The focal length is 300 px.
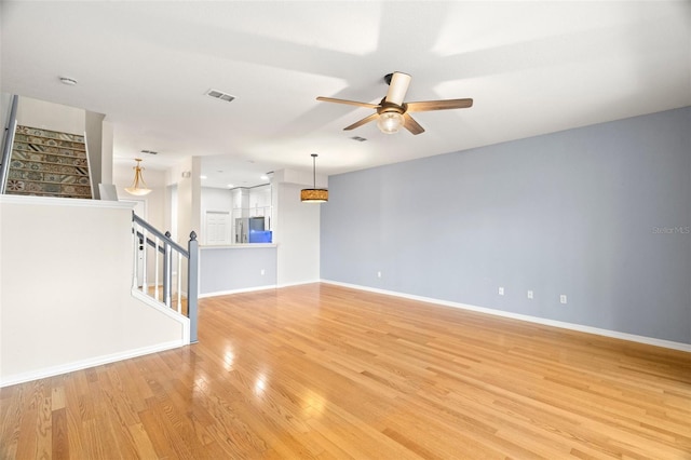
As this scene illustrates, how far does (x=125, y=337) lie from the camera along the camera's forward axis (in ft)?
10.5

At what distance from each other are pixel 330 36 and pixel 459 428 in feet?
9.52

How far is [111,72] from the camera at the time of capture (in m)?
2.74

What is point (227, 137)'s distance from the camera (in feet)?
15.0

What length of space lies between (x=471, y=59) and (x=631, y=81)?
1.74 metres

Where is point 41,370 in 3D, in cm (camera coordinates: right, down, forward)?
(-277, 129, 276)

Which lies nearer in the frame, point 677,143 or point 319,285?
point 677,143

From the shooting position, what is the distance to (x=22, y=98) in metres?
4.31

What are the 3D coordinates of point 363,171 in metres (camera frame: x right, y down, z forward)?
(0.42, -1.38, 7.08)

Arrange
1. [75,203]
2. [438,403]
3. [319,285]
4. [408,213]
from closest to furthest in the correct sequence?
1. [438,403]
2. [75,203]
3. [408,213]
4. [319,285]

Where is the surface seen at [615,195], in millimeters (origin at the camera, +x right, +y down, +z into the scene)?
(3483, -438, 3893)

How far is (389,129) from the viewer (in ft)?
8.90

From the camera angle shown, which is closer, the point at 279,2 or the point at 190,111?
the point at 279,2

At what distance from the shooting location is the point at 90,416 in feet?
7.16

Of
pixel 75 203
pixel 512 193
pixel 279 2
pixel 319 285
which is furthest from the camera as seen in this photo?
pixel 319 285

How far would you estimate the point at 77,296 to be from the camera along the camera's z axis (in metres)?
2.96

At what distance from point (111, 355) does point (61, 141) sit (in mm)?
3344

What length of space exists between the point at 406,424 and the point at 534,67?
3073 mm

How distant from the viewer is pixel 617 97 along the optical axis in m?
3.24

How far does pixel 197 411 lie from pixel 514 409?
237 centimetres

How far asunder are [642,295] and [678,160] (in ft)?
5.34

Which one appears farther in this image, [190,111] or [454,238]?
[454,238]

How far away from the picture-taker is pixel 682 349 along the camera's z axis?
11.3 feet
